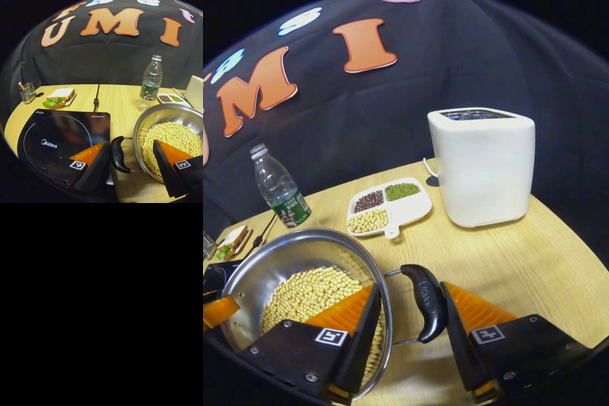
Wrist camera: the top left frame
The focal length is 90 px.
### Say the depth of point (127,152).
Roughly 0.18 metres.

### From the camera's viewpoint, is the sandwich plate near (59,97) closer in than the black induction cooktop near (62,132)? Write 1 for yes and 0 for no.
0

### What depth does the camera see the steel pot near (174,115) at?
Looks like 0.19 metres.

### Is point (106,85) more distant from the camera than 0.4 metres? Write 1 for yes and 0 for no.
1

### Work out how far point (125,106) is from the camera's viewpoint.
Maybe 0.34 metres.

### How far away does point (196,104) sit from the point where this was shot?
I'd estimate 0.24 metres.

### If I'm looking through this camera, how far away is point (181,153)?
0.06 metres, roughly.

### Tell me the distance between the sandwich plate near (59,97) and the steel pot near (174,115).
Close to 0.43 metres.

